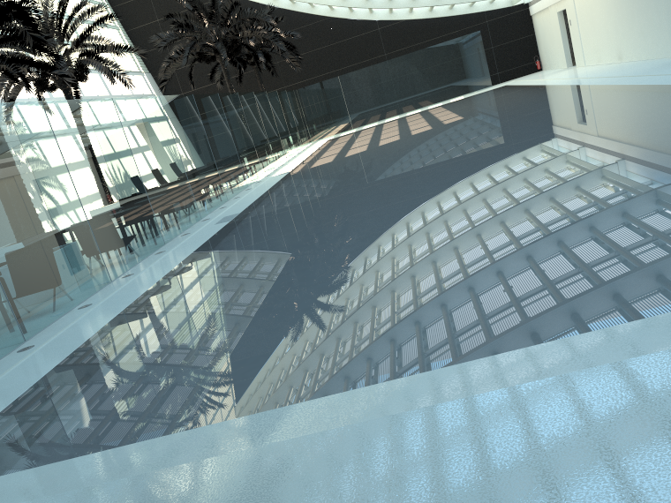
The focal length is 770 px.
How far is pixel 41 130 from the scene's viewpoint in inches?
418

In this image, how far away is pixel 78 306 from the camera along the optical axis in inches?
394

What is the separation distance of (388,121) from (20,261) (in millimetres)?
30733

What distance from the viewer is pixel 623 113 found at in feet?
43.0

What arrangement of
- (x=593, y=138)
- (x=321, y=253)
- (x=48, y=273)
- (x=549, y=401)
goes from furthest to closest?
(x=593, y=138)
(x=48, y=273)
(x=321, y=253)
(x=549, y=401)

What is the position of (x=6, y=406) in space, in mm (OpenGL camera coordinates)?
(-2710, -1267, -6168)

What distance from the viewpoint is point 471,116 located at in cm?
2387

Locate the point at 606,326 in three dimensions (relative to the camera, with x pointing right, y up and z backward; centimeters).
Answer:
(144, -40, -411)

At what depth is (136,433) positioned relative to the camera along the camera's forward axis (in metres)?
4.58

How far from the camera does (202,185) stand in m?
17.7

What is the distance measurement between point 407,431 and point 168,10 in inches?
1594

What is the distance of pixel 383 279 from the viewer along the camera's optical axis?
21.8 ft

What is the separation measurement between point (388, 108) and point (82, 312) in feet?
104

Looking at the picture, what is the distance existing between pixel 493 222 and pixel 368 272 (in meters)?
1.41

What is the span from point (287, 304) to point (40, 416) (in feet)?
7.46

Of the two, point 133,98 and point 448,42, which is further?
point 448,42

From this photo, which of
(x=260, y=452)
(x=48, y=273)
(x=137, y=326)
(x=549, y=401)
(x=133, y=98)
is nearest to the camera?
(x=549, y=401)

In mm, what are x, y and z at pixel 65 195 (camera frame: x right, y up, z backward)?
(-3714, 758, -10733)

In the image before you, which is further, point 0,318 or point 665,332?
point 0,318

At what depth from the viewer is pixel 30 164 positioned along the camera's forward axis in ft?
32.9

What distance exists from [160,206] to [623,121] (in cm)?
803

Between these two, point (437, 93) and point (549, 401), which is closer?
point (549, 401)

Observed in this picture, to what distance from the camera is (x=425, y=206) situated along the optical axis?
32.2ft
